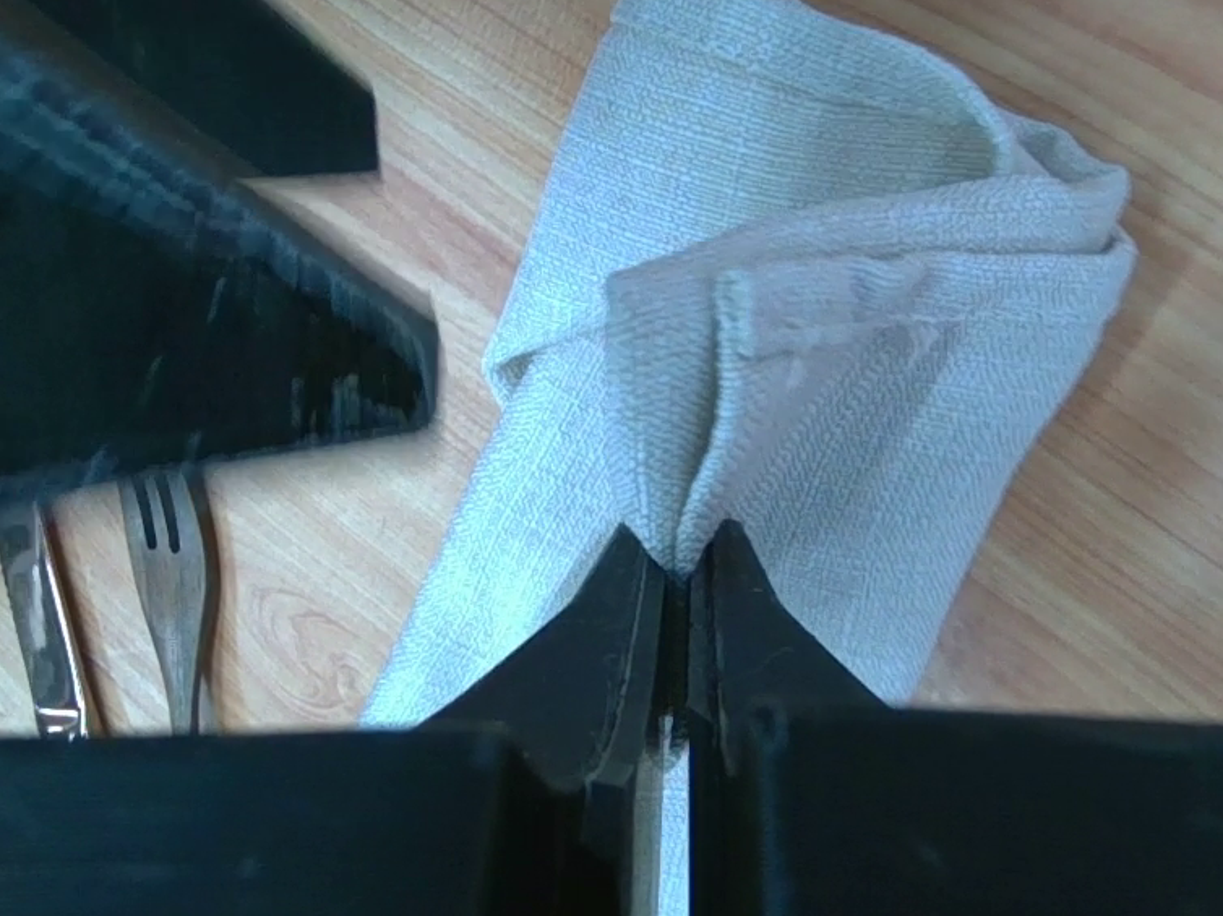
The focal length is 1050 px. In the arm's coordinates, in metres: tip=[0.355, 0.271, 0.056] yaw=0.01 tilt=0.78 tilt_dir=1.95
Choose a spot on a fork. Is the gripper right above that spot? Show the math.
Fork: pixel (164, 526)
Going straight down, the gripper lands at: (751, 479)
Gap right in the image: about -0.138 m
Gap up in the image: about -0.021 m
Image right, in the arm's axes = (cos(yaw), sin(yaw)) = (cos(0.01), sin(0.01)) = (1.000, 0.010)
Image up, in the arm's axes = (-sin(yaw), cos(yaw)) = (-0.010, 1.000)
Move = gap right * image right + gap up * image up = -0.138 * (1.000, 0.010) + (-0.021) * (-0.010, 1.000) = (-0.138, -0.022) m
Goal = tip + move = (0.355, 0.271) + (-0.138, -0.022) = (0.217, 0.249) m
Distance to move = sqrt((-0.138)^2 + (-0.022)^2) = 0.140 m
Lined up (within 0.02 m)? 0.140 >= 0.02, so no
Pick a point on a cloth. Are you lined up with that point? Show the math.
Cloth: pixel (821, 279)
Going straight down, the gripper lands at: (751, 479)
Gap right in the image: about 0.021 m
Gap up in the image: about 0.037 m
Image right, in the arm's axes = (cos(yaw), sin(yaw)) = (cos(0.01), sin(0.01)) = (1.000, 0.010)
Image up, in the arm's axes = (-sin(yaw), cos(yaw)) = (-0.010, 1.000)
Move = gap right * image right + gap up * image up = 0.021 * (1.000, 0.010) + 0.037 * (-0.010, 1.000) = (0.021, 0.037) m
Goal = tip + move = (0.355, 0.271) + (0.021, 0.037) = (0.376, 0.308) m
Distance to move = sqrt(0.021^2 + 0.037^2) = 0.043 m
Lined up (within 0.02 m)? 0.043 >= 0.02, so no
